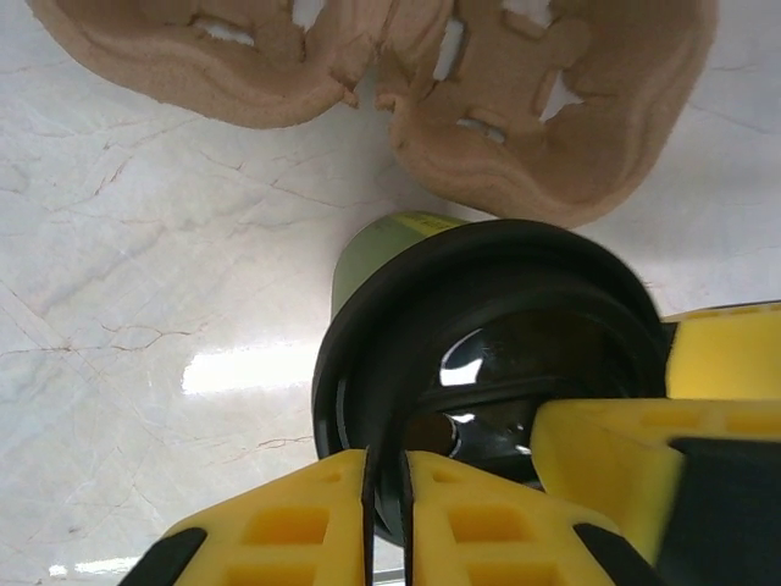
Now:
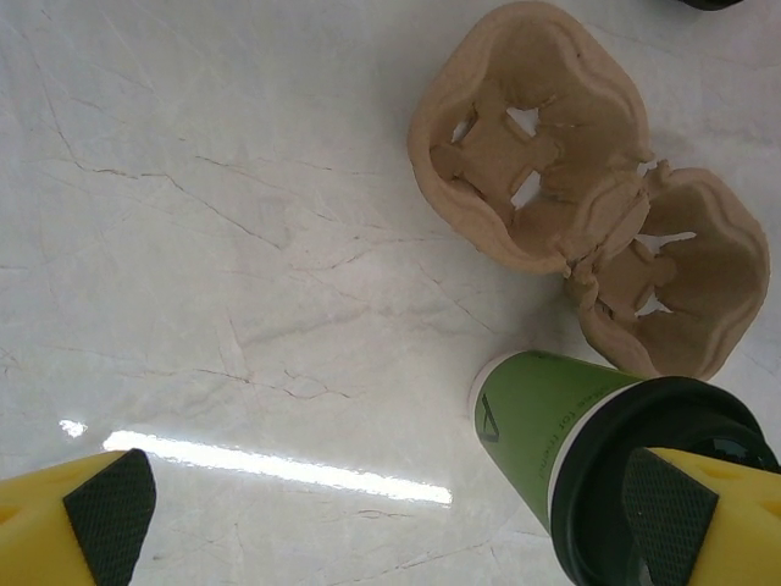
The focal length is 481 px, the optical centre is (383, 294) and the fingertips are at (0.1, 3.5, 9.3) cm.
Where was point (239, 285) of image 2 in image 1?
[1, 250]
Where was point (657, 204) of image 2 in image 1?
out of view
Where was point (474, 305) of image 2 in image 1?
[298, 182]
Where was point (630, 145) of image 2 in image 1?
out of view
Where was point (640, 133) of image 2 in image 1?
out of view
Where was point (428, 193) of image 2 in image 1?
[80, 60]
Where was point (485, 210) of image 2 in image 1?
[185, 55]
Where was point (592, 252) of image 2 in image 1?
[374, 58]
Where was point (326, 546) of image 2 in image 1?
[239, 483]
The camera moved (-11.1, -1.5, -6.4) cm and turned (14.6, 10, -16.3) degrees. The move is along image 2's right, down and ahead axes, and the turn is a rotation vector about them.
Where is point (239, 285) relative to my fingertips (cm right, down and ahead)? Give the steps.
Match in image 1: (1, 250)
Lens distortion: small
Without the rotation = (1, 250) rotated by (-14.6, -10, 16.3) degrees = (-132, 240)
Parallax in x = -132 - 239 = -371 px
Pixels from centre = -132 - 383 = -515 px
Depth = (focal length * move right - pixels from centre * move ahead) / parallax = (481 * (-11.1) - (-515) * (-6.4)) / (-371) = (-5339.1 - 3296) / (-371) = -8635.1 / (-371) = 23.3 cm
Right of the camera = (x - centre x) * depth / focal length = (239 - 383) * 23.3 / 481 = -7.0 cm
Down from the camera = (y - centre y) * depth / focal length = (285 - 294) * 23.3 / 481 = -0.4 cm
From the fingertips = (right, down, depth) - fingertips = (-7.0, -0.4, 23.3) - (0.1, 3.5, 9.3) = (-7.1, -3.9, 14.0) cm
Between the fingers? no
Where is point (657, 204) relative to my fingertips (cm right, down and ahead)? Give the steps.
Match in image 1: out of view, so can't triangulate
Estimated depth ~ 24.8 cm
Right of the camera ~ 14.3 cm
Down from the camera ~ -4.7 cm
From the fingertips = (right, down, depth) - fingertips = (14.3, -4.7, 24.8) - (0.1, 3.5, 9.3) = (14.2, -8.2, 15.5) cm
Between the fingers? no
